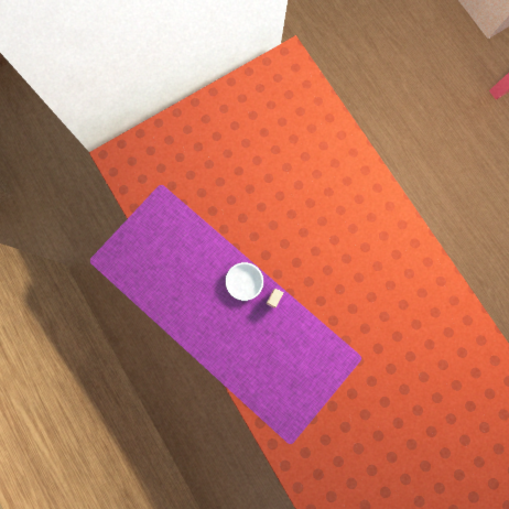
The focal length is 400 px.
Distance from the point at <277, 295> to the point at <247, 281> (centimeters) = 8.4
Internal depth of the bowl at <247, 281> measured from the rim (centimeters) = 2.1
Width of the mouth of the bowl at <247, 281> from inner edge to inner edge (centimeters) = 7.5
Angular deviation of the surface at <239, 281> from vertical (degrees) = 88
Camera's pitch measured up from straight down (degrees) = 10
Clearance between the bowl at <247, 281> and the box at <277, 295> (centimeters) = 2.3
